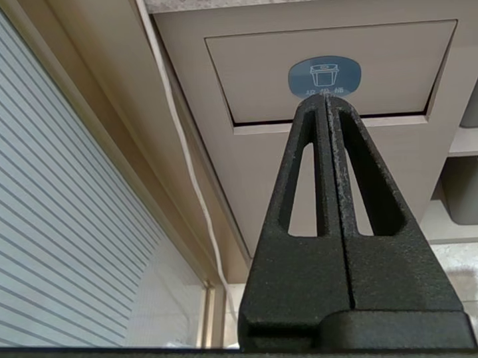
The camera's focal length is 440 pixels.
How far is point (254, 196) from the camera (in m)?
0.858
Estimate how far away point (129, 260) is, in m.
0.601
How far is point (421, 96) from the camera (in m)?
0.645
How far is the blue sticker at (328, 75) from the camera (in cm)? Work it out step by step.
Physical size ≈ 10.0 cm
Edges: (288, 78), (360, 74)
Size in the image = √((360 − 288)² + (78 − 74)²) = 72 px
Distance = focal length × physical size / size in the image = 440 × 10.0 / 72 = 61.1 cm
